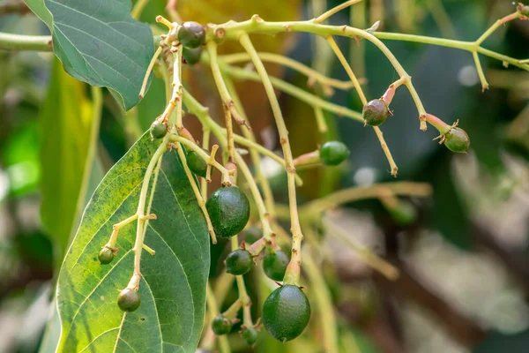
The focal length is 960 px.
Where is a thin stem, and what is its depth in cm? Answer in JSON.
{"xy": [288, 165], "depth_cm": 38.0}
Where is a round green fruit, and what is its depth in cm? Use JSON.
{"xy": [286, 312], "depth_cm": 35.5}
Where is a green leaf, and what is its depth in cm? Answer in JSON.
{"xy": [65, 153], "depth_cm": 58.5}
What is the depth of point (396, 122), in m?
0.708
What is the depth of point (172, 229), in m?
0.392
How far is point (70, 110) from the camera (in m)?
0.578
